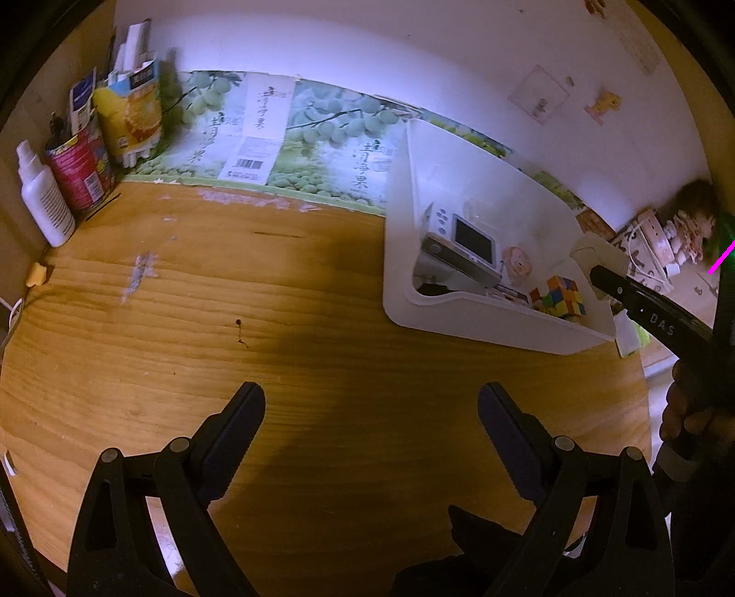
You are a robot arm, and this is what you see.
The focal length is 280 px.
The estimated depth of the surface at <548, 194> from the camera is 35 centimeters.
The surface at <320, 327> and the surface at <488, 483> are 22 centimeters apart.
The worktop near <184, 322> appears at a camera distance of 19 centimeters.
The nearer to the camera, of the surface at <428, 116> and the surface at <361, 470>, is the surface at <361, 470>.
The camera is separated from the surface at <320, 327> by 23 centimeters.
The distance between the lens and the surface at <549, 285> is 31 centimeters.
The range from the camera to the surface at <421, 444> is 21 centimeters.
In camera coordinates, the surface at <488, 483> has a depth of 21 centimeters.
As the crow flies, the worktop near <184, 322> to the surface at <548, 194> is 49 centimeters.
